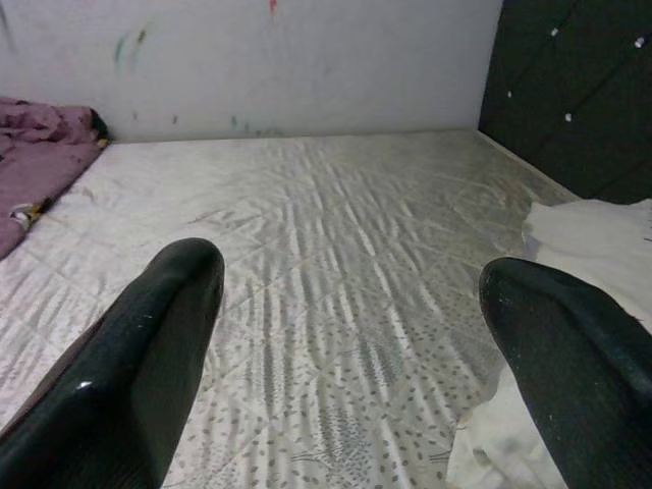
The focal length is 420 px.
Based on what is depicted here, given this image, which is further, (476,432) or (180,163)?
(180,163)

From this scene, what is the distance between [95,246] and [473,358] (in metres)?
0.72

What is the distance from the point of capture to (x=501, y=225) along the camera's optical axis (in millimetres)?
904

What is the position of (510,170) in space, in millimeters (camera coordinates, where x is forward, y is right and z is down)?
(1153, 516, -203)

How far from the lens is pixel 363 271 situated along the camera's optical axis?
752 mm

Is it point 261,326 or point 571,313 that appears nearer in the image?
point 571,313

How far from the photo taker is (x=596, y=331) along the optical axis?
66mm

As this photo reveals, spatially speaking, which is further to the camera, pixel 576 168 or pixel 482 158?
pixel 482 158

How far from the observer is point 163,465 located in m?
0.07

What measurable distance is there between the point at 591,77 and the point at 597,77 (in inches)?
0.68

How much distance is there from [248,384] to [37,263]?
51.1 cm

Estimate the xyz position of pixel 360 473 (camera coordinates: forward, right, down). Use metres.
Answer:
(0.443, 0.036, 0.248)

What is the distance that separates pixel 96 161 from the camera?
46.31 inches

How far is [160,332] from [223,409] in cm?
49.1

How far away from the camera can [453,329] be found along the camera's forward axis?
63.2 centimetres

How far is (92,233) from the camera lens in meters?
0.85

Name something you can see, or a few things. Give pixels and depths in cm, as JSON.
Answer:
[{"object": "mattress", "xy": [336, 254], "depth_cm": 79.9}]

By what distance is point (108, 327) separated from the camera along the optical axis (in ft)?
0.21
